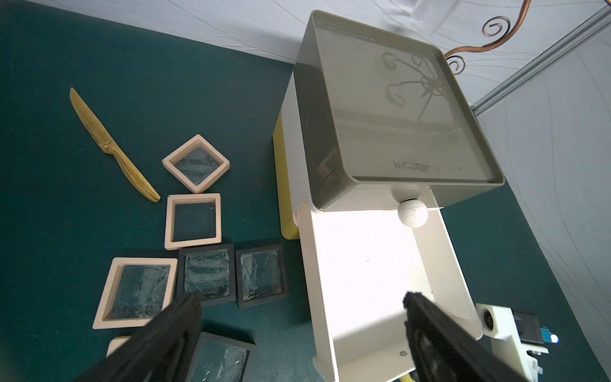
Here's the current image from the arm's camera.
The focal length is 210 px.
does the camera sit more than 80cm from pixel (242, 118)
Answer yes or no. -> no
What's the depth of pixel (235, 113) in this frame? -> It's 40.6cm away.
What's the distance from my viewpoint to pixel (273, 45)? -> 48.5cm from the camera.
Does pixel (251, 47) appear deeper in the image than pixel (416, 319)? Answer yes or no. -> yes
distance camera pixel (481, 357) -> 6.0cm.
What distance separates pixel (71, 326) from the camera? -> Approximately 23.4cm.
